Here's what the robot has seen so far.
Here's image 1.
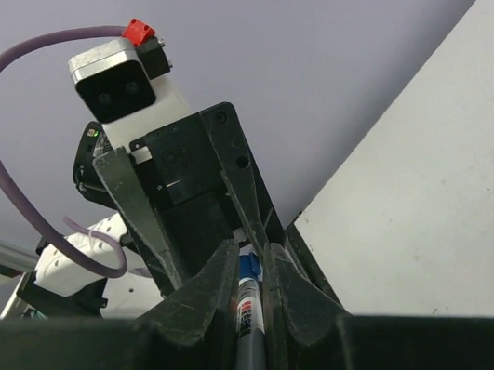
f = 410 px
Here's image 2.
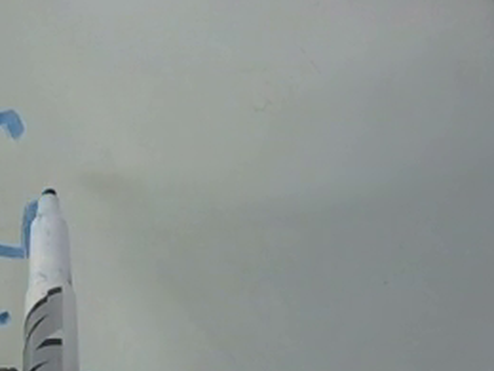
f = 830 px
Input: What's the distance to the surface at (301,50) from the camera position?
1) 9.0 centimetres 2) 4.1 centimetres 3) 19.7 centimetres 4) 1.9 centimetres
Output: 3
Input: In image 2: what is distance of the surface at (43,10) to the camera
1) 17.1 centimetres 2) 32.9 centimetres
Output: 1
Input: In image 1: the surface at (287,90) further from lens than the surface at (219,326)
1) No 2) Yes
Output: 2
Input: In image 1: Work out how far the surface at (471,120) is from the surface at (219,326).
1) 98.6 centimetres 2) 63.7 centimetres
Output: 2
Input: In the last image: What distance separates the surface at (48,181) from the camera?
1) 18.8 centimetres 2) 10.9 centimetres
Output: 1
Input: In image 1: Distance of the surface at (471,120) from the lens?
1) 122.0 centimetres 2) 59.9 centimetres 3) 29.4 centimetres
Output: 2
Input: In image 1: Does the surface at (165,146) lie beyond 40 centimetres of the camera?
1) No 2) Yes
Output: 1
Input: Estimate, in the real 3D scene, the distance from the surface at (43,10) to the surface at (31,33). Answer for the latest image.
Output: 0.5 centimetres
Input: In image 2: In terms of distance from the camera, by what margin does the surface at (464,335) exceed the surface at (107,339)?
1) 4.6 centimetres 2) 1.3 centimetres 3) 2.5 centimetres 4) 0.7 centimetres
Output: 1
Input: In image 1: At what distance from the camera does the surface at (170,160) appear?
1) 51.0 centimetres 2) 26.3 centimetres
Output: 2
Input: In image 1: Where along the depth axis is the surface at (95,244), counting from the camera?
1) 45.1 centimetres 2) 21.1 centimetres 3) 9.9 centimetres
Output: 1
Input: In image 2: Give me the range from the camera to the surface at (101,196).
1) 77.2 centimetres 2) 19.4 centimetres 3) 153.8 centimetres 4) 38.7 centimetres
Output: 2
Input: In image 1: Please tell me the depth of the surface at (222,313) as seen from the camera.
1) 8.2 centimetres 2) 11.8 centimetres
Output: 1
